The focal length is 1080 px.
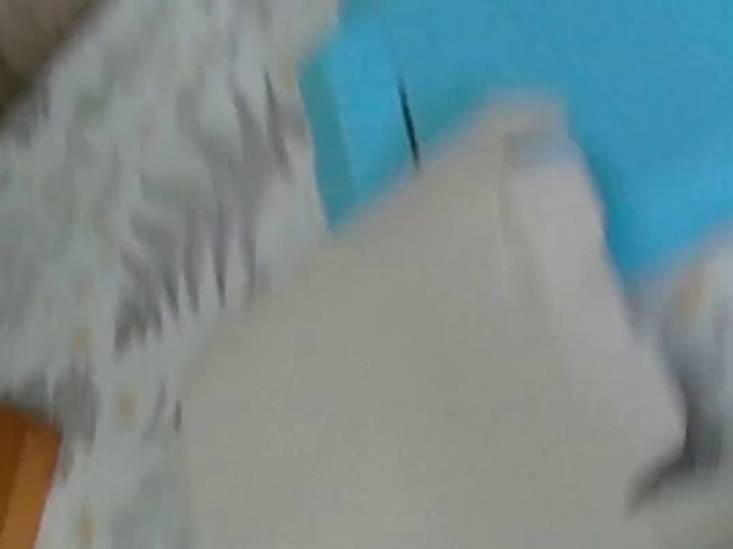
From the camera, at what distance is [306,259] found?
0.462 metres

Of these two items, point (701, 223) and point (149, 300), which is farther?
point (149, 300)

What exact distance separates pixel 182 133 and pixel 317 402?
7.78 inches

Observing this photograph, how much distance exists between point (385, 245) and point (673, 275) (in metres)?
0.117

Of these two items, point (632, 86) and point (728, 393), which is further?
point (632, 86)

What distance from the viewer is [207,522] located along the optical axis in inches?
17.40

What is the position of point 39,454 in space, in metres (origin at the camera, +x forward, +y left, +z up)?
(0.559, 0.163, -0.090)

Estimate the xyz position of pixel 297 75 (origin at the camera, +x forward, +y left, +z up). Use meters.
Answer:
(0.498, 0.031, 0.092)

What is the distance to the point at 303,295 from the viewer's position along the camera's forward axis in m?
0.450

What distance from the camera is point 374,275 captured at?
1.365ft

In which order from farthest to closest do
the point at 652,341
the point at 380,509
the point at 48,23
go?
1. the point at 48,23
2. the point at 380,509
3. the point at 652,341

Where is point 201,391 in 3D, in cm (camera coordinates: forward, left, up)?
(47.6, 7.0, -5.0)

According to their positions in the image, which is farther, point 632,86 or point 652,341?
point 632,86

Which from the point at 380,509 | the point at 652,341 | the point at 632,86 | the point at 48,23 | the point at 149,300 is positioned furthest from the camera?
the point at 48,23

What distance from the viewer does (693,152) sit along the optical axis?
32.9cm

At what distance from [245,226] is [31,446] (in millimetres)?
165

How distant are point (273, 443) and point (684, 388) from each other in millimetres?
164

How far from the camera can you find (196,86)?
0.548 meters

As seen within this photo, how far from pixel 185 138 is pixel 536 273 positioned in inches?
9.70

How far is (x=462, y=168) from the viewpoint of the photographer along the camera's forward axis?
1.308 ft

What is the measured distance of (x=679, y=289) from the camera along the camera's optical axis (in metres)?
0.345

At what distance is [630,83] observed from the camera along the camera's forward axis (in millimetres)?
353

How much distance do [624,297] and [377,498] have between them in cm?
11.3
